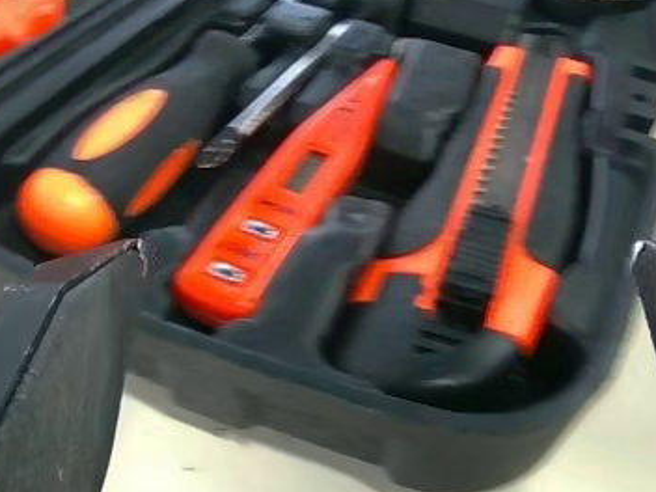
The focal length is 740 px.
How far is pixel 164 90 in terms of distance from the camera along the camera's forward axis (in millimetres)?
185

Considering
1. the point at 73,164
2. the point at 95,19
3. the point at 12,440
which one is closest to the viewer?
the point at 12,440

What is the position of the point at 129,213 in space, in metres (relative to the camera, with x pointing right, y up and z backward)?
(-0.045, 0.008, -0.169)

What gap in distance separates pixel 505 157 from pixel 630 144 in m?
0.031

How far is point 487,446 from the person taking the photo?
0.397 feet

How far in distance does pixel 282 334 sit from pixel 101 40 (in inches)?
4.13

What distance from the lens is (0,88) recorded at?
17.5 cm

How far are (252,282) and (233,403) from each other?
0.083ft

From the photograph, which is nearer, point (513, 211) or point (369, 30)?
point (513, 211)

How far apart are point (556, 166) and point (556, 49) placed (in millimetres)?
74

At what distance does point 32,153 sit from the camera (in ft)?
0.551

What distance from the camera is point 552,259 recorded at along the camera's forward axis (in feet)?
0.523

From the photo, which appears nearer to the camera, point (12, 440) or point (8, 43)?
point (12, 440)

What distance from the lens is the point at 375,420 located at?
122 mm

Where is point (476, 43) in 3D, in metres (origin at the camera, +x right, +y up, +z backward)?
(0.049, 0.067, -0.241)

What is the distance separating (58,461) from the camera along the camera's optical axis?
2.84 inches

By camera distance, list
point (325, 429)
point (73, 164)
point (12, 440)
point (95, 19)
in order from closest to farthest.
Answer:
point (12, 440)
point (325, 429)
point (73, 164)
point (95, 19)

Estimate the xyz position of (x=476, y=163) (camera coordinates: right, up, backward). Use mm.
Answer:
(37, 21, -184)

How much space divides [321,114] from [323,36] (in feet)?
0.142

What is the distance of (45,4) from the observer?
0.207 m

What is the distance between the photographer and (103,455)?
0.087 m

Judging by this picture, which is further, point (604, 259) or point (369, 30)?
point (369, 30)

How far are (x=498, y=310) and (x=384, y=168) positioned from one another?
6.2 cm
